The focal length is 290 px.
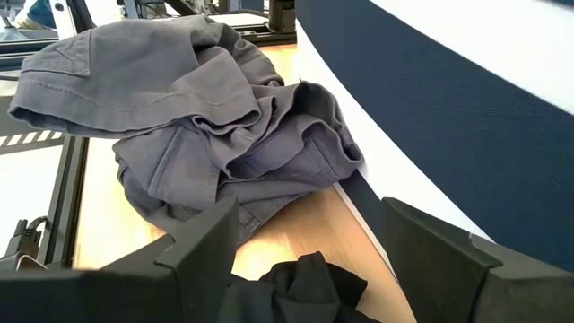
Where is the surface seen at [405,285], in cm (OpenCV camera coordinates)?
(3.6, 3.8, 8.8)

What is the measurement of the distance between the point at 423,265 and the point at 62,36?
1.774ft

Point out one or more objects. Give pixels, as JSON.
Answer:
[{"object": "grey garment", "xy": [198, 117]}]

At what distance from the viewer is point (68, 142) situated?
1.217 feet

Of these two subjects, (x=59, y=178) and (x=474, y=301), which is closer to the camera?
(x=474, y=301)

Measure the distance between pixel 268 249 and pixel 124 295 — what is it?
247 mm

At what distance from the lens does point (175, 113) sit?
8.95 inches

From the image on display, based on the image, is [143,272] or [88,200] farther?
[88,200]

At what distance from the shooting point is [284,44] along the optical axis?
0.609 m

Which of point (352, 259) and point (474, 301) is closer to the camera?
point (474, 301)

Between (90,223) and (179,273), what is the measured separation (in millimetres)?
294

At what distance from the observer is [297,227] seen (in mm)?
298

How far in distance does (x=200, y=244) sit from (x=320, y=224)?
0.246m

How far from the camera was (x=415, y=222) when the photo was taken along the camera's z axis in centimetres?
8.3

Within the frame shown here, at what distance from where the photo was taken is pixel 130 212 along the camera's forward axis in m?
0.301

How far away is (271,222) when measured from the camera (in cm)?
30.0

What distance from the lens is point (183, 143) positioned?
23.1cm

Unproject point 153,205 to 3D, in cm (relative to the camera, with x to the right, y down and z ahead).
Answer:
(-13.0, 4.1, 28.2)
